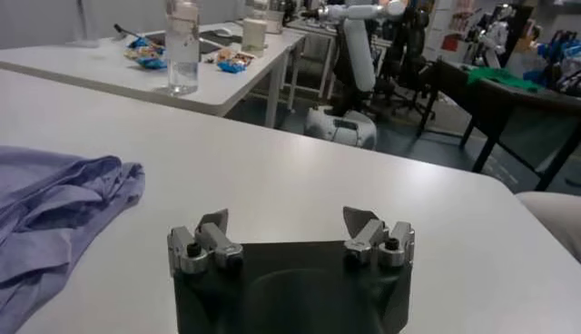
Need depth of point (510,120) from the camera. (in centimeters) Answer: 220 cm
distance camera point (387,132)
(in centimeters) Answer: 305 cm
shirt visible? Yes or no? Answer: yes
